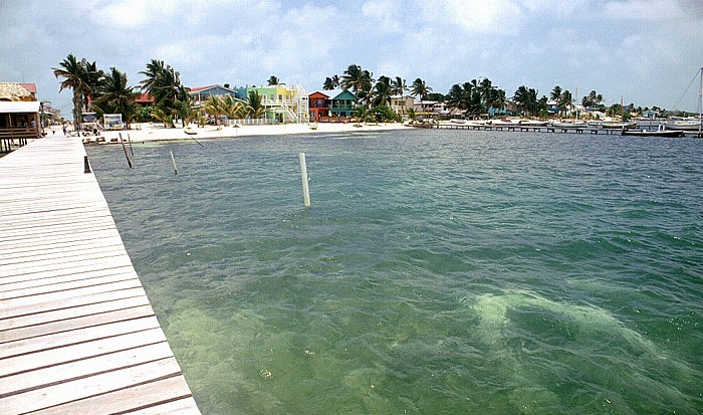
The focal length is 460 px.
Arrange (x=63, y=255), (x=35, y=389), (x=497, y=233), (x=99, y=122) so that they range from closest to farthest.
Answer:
(x=35, y=389), (x=63, y=255), (x=497, y=233), (x=99, y=122)

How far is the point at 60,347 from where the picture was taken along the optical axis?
15.0ft

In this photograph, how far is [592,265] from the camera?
1168 centimetres

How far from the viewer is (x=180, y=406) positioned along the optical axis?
370 centimetres

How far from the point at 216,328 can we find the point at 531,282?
6.83 m

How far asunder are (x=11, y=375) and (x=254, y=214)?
1333 centimetres

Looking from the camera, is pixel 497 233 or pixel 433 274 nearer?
pixel 433 274

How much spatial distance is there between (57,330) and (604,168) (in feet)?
121

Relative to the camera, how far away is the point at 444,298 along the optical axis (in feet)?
30.6

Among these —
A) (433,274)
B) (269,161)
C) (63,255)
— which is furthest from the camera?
(269,161)

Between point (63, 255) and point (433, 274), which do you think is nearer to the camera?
point (63, 255)

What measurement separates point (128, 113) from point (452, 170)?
5990cm

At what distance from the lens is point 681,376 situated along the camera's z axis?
267 inches

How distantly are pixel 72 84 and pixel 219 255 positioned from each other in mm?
69521

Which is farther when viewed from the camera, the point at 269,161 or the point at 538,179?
the point at 269,161

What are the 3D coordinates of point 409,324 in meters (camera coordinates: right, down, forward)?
(1.03, 2.08, 8.20)

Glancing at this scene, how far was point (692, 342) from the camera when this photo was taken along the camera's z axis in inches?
309

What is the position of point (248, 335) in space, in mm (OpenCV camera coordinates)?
(-1746, 2164, 7812)

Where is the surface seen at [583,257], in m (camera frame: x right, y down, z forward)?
(6.22, 1.34, 12.33)

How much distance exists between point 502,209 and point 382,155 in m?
26.1

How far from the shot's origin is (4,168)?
18578mm

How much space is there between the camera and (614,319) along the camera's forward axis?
865cm

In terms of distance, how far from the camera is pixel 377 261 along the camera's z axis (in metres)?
11.6
